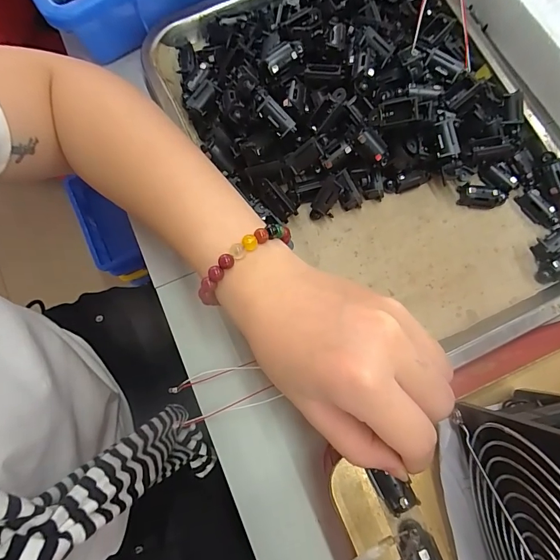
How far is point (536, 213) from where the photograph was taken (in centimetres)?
27.7

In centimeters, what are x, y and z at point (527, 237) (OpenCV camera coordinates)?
(19.3, -3.3, 28.1)

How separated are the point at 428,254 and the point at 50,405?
0.283m

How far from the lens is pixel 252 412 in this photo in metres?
0.271

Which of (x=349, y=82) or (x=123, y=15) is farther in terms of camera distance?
(x=123, y=15)

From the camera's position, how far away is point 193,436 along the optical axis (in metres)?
0.413

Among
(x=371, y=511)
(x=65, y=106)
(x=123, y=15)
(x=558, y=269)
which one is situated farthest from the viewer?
(x=123, y=15)

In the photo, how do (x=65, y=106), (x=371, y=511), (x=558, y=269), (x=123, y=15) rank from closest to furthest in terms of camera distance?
(x=371, y=511) < (x=65, y=106) < (x=558, y=269) < (x=123, y=15)

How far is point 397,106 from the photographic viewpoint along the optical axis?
260mm

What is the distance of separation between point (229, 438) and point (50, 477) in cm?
12.0

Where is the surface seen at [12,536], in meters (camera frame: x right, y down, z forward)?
(-0.138, 0.133, 0.205)

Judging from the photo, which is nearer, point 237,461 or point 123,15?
point 237,461

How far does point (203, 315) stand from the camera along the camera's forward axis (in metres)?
0.298

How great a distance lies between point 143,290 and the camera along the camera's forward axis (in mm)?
523

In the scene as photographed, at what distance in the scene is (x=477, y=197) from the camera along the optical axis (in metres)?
0.280

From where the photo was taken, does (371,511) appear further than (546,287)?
No

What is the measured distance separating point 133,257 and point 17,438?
2.185 feet

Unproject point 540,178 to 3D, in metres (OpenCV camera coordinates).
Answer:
(0.199, -0.078, 0.276)

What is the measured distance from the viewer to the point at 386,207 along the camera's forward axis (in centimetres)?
29.3

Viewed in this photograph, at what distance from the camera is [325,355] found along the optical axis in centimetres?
15.5

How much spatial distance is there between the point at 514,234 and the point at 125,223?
2.897ft

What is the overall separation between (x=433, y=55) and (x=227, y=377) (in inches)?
11.05

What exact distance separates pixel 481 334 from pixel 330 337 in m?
0.156
